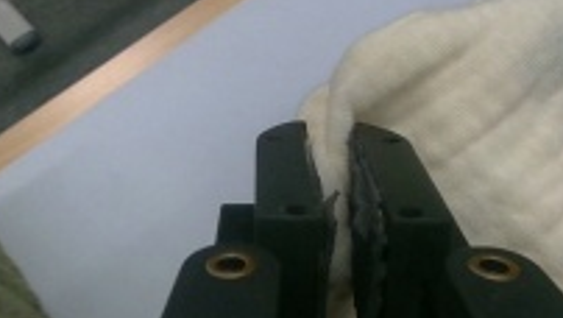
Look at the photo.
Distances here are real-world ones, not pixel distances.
[request] need distance the spot at (x=413, y=185) to the spot at (x=514, y=32)
A rough figure will do. Say it as you would aloud.
[reply] eight centimetres
[request] the spot at (x=257, y=302) or the spot at (x=199, y=157) nearer to camera
[reply] the spot at (x=257, y=302)
[request] Is the distance from the camera to the spot at (x=514, y=32) smaller than the distance from the camera to the spot at (x=115, y=104)?
[reply] yes
[request] Depth to the spot at (x=48, y=174), please. A rough figure will do. Say it as you would aloud.
[reply] thirty-three centimetres
[request] Tell me the distance between the spot at (x=464, y=99) and the spot at (x=199, y=157). A rough figure will do. Say it as you would aloud.
[reply] twenty centimetres
[request] Out of the spot at (x=413, y=185) and the spot at (x=464, y=99), which one is the farther away?
[reply] the spot at (x=464, y=99)
[request] What is the true 3D distance from the spot at (x=257, y=302) to the spot at (x=48, y=174)? A rough figure will do. Say it as you would aloud.
[reply] twenty-nine centimetres
